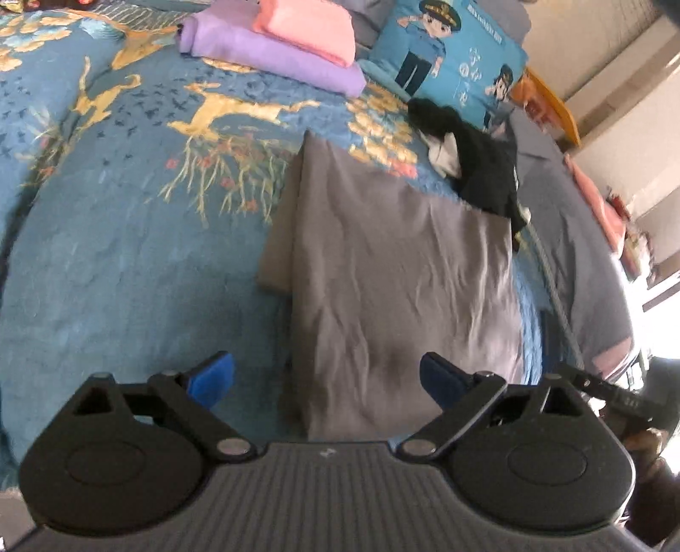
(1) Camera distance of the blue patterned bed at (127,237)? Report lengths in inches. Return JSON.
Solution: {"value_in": 7.7}
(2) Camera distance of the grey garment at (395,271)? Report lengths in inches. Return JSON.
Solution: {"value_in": 10.3}
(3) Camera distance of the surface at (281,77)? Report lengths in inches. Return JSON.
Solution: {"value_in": 14.3}
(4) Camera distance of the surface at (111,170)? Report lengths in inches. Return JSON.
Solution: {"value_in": 8.2}
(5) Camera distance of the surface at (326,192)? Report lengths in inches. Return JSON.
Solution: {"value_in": 10.3}
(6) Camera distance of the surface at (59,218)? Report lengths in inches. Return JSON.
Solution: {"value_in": 7.1}
